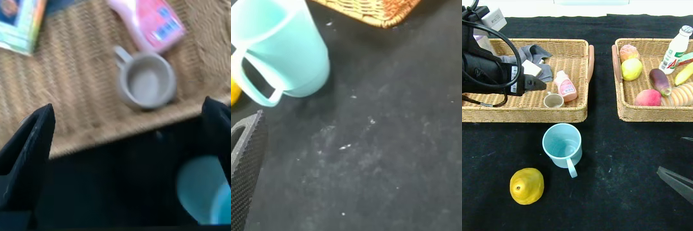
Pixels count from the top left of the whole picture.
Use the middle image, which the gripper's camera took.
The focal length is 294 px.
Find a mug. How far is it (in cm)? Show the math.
Pixel: (281, 40)
Edges: (231, 65), (315, 25)
Span in the image = sqrt((315 - 231)^2 + (65 - 25)^2) = 93 px
True span: about 8.8 cm
Depth = focal length * true span / span in the image = 294 * 8.8 / 93 = 27.8 cm
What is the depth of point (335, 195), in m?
0.26
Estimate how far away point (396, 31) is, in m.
0.34
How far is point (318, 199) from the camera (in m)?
0.27
